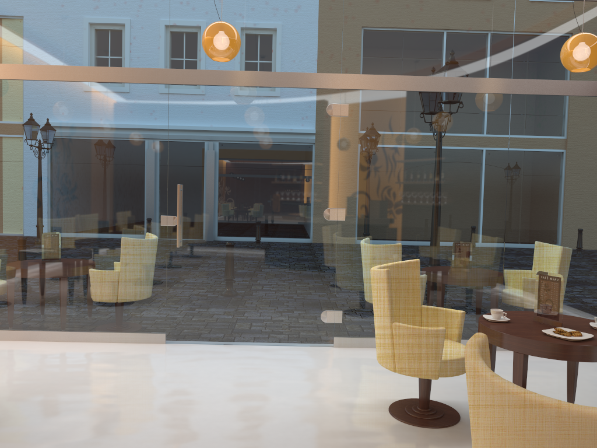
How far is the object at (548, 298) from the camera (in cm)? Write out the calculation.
Opposite edges: (547, 273), (547, 324)
True size ~ 33.0 cm
Size in pixels = 324 - 273 = 51 px
Focal length ~ 520 px
Depth = focal length * true size / size in pixels = 520 * 33.0 / 51 = 336.5 cm
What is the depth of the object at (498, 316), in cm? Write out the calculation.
Opposite edges: (483, 317), (509, 318)
True size ~ 17.2 cm
Size in pixels = sqrt((509 - 483)**2 + (318 - 317)**2) = 26 px
Depth = focal length * true size / size in pixels = 520 * 17.2 / 26 = 344.0 cm
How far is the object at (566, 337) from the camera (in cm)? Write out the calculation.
Opposite edges: (543, 329), (587, 339)
True size ~ 26.3 cm
Size in pixels = sqrt((587 - 543)**2 + (339 - 329)**2) = 45 px
Depth = focal length * true size / size in pixels = 520 * 26.3 / 45 = 303.9 cm
